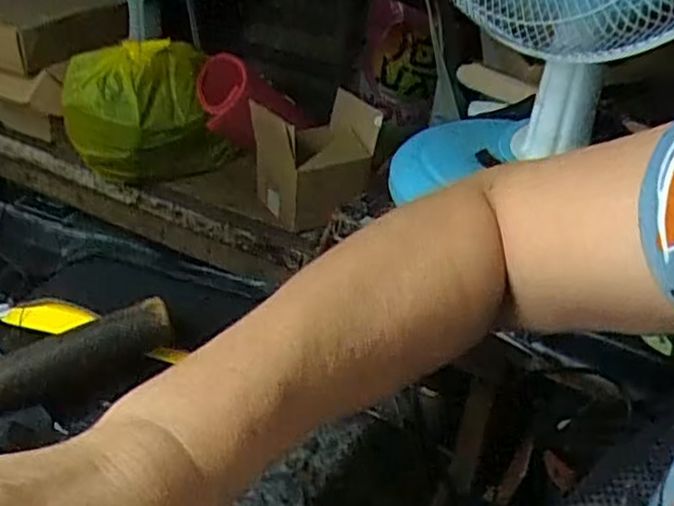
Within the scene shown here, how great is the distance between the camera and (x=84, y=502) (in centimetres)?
18.4

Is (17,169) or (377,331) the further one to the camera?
(17,169)

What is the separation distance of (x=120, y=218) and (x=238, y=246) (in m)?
0.267

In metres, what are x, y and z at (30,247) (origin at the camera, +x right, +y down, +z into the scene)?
(-0.201, -0.004, 0.441)

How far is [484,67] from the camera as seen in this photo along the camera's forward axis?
845 millimetres

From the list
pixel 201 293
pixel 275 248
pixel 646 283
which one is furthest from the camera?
pixel 275 248

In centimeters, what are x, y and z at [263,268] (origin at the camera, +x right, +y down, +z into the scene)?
(-11.4, 2.4, 103.5)

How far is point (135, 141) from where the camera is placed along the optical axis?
1.041 metres

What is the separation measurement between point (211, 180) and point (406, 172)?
0.487 meters

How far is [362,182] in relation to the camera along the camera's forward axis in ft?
3.370

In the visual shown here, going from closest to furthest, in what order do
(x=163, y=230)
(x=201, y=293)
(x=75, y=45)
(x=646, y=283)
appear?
(x=646, y=283), (x=201, y=293), (x=163, y=230), (x=75, y=45)

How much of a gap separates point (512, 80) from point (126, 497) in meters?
0.791

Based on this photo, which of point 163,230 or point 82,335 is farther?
point 163,230

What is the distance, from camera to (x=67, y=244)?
45.3 centimetres

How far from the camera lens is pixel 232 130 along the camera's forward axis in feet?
3.620

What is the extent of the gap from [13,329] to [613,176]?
33.8cm

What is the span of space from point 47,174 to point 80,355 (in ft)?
3.455

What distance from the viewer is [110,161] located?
109.9 cm

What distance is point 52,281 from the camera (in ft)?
1.406

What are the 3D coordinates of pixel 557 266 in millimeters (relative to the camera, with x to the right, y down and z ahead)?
(91, 5, 276)

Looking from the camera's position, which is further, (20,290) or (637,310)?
(20,290)

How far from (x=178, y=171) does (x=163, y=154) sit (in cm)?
3.8

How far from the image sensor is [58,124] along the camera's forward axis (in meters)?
1.231
